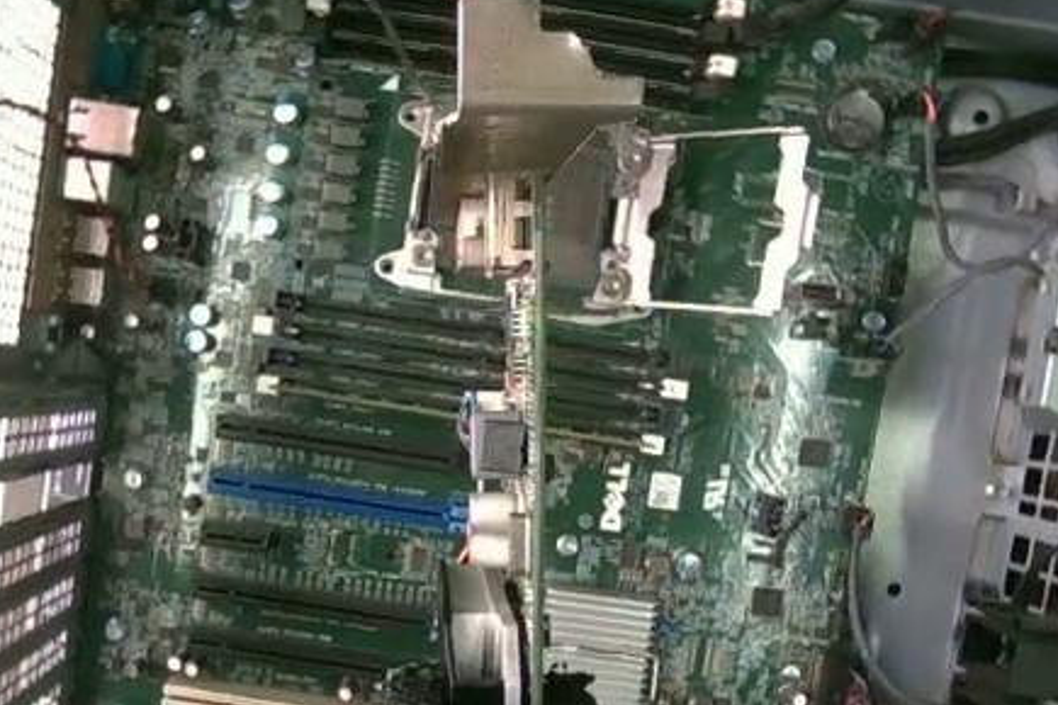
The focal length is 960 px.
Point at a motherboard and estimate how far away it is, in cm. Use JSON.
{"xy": [307, 300], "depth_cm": 34.9}
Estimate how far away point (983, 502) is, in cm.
37.0
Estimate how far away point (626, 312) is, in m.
0.352
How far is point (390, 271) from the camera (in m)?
0.353
